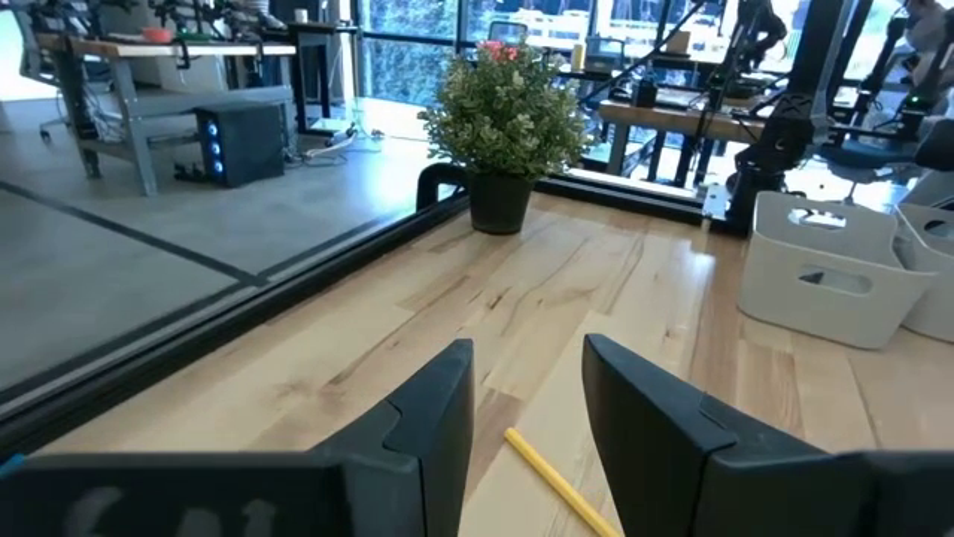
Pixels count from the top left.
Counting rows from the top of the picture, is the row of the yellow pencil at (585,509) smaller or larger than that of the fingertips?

larger

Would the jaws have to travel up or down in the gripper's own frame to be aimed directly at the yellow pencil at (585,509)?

down

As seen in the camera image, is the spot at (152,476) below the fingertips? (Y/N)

Y

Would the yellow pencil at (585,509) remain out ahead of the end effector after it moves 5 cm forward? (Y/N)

Y

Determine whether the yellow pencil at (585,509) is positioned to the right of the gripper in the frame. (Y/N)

Y

